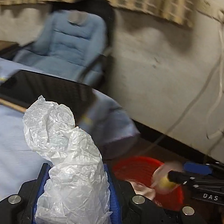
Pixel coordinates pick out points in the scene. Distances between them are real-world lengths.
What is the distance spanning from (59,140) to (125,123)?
0.233 m

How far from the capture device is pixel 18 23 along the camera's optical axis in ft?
3.694

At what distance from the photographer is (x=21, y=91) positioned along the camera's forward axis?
0.237 meters

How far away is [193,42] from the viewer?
2.588 feet

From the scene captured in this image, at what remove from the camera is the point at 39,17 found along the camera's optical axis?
3.394 feet

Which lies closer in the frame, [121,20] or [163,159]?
[121,20]

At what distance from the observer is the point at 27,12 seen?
104.5 cm

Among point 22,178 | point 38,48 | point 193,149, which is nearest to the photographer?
point 22,178

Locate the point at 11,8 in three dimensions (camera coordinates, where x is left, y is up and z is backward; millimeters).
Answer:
(798, 929, -1062)

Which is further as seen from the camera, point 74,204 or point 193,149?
point 193,149

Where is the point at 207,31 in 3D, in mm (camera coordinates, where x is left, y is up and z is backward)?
(-525, 426, -719)

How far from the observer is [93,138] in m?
0.250

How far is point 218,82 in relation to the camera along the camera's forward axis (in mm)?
834

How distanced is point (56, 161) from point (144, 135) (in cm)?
121.7

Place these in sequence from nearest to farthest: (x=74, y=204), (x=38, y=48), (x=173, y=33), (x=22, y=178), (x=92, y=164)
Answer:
1. (x=74, y=204)
2. (x=92, y=164)
3. (x=22, y=178)
4. (x=173, y=33)
5. (x=38, y=48)

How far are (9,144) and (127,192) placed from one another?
0.539 feet

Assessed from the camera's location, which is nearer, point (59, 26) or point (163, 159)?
point (59, 26)

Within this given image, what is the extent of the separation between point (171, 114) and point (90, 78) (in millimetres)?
595

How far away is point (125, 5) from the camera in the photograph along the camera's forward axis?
722 mm

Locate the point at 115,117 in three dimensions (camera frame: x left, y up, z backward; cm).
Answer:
(-0.7, -0.9, -30.8)

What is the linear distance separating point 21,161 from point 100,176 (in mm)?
124

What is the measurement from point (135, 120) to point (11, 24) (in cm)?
134.0

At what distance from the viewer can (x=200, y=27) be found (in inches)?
28.58
